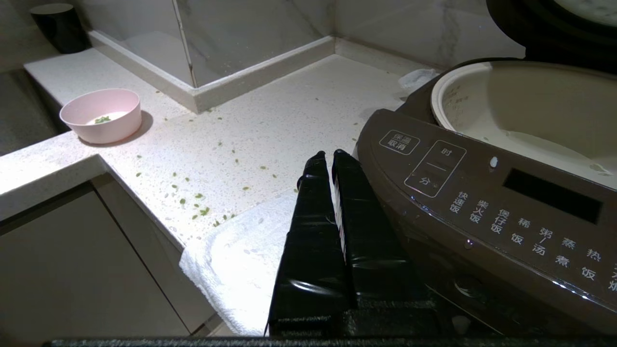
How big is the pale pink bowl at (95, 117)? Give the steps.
True size: about 11.9 cm
Endpoints: (64, 122), (140, 111)
Size in pixels = sqrt((140 - 64)^2 + (122 - 111)^2) = 77 px
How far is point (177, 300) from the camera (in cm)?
84.6
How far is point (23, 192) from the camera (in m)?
0.44
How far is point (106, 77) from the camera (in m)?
0.69
